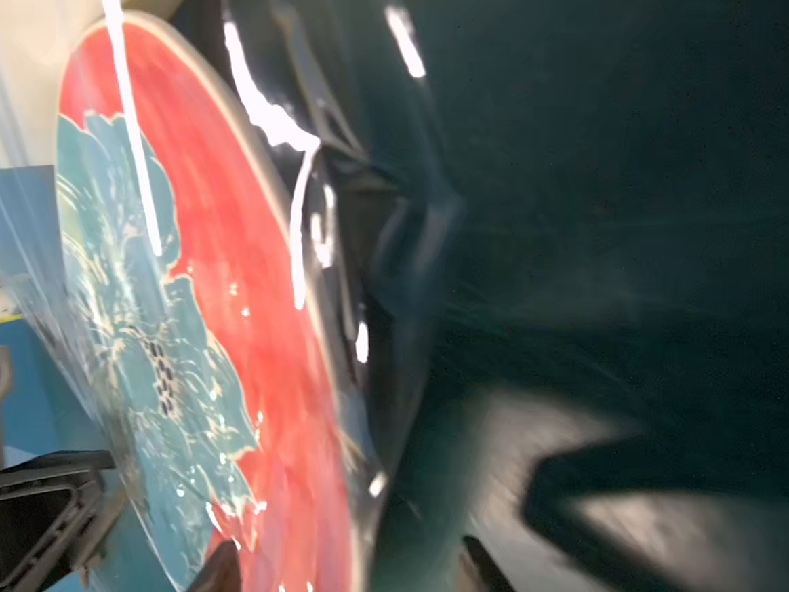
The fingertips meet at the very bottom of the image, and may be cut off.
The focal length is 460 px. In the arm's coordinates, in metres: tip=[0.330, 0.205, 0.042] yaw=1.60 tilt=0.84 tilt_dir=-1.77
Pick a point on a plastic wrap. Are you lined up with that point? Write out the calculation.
Plastic wrap: pixel (222, 275)
Going straight down, the gripper lands at: (429, 512)
Gap right in the image ≈ -0.062 m
Gap up in the image ≈ 0.050 m
Image right, in the arm's axes = (cos(yaw), sin(yaw)) = (cos(1.60), sin(1.60)) = (-0.029, 1.000)
Image up, in the arm's axes = (-sin(yaw), cos(yaw)) = (-1.000, -0.029)
Move = gap right × image right + gap up × image up = -0.062 × (-0.029, 1.000) + 0.050 × (-1.000, -0.029) = (-0.048, -0.063) m
Goal = tip + move = (0.330, 0.205) + (-0.048, -0.063) = (0.282, 0.142) m
Distance to move = √((-0.048)² + (-0.063)²) = 0.079 m
Lined up (within 0.02 m)? 0.079 ≥ 0.02, so no
